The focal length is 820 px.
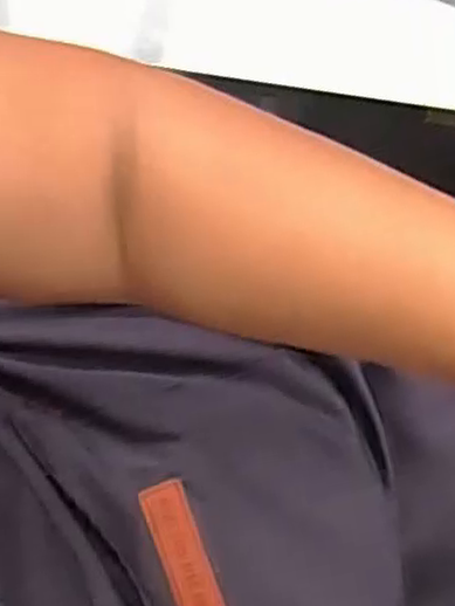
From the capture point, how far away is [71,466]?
0.372 metres

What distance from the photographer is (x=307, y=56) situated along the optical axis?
72.5 cm

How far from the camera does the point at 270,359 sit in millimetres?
421

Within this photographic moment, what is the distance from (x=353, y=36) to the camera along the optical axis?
0.692m

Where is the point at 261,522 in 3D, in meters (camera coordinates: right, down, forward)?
(0.016, 0.099, 0.381)

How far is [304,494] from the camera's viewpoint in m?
0.388

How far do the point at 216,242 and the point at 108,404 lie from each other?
16.7 cm

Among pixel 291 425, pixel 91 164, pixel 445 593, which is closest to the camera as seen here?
pixel 91 164

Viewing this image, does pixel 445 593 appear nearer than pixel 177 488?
No

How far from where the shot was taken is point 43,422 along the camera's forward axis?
15.24 inches

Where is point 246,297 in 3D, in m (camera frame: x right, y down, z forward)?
(0.006, -0.002, 0.269)

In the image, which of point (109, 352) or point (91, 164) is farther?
point (109, 352)

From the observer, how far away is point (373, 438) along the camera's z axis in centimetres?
44.0

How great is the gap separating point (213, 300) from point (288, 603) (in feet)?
0.560

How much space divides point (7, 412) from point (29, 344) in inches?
1.98

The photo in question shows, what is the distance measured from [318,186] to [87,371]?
198mm

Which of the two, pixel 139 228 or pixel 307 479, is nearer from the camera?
pixel 139 228

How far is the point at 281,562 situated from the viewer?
1.250 ft

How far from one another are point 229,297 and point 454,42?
0.475m

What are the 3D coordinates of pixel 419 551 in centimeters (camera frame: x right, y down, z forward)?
(11.0, 14.2, 47.6)

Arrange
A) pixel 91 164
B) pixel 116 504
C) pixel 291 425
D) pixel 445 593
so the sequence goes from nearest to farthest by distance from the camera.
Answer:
pixel 91 164 → pixel 116 504 → pixel 291 425 → pixel 445 593

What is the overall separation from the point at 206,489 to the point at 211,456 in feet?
0.047

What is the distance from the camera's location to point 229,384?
41.2 centimetres
